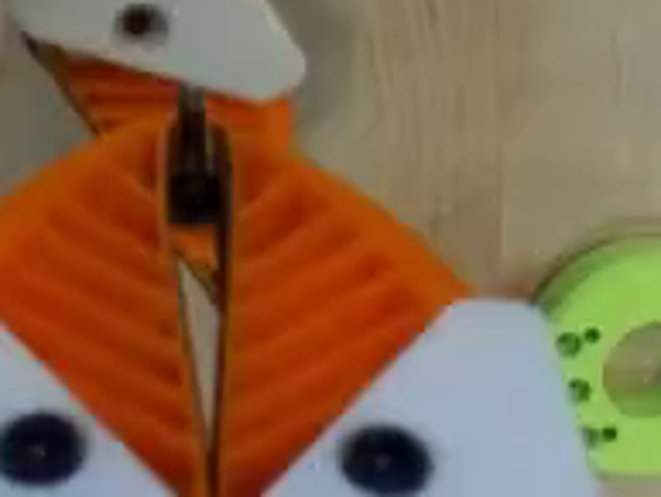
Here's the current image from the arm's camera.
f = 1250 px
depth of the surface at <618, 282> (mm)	450
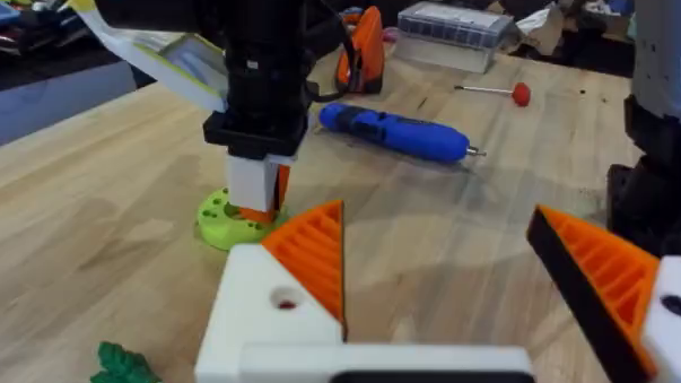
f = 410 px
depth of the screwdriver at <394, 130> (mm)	530
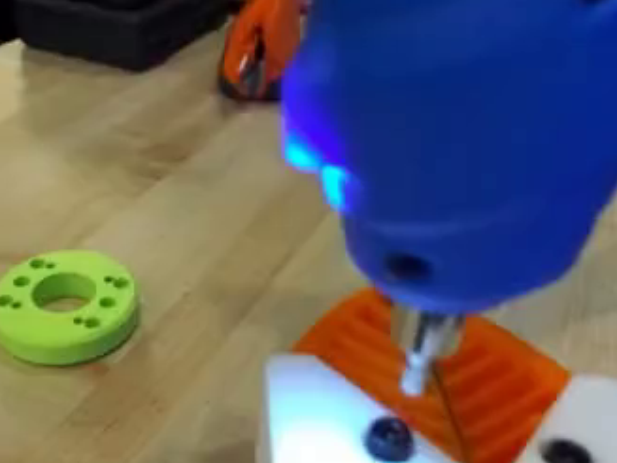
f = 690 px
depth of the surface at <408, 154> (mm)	99
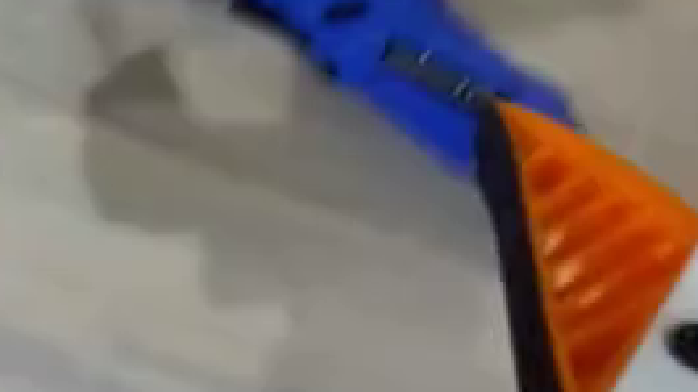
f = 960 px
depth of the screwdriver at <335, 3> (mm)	339
